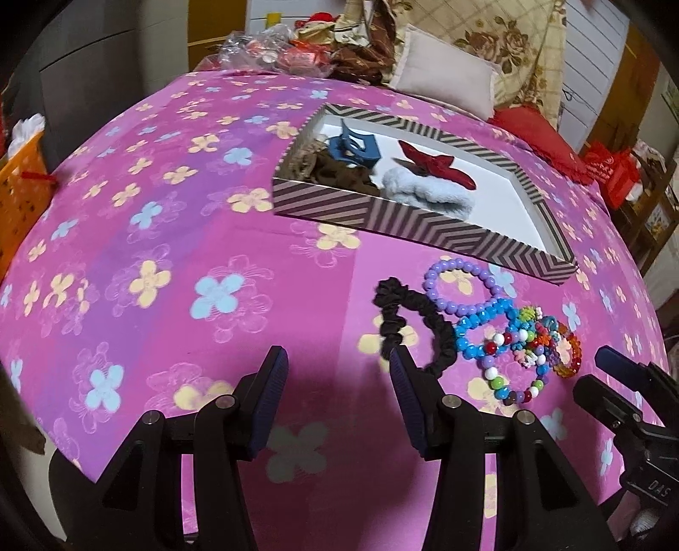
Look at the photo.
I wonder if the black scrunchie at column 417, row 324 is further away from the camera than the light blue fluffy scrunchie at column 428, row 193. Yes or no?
No

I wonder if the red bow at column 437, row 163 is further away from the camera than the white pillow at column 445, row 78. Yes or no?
No

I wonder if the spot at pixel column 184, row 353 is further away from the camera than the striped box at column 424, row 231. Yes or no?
No

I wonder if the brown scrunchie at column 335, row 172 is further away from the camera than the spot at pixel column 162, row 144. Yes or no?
No

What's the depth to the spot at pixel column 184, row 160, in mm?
258 mm

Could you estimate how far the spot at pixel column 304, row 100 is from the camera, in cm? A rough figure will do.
42 cm

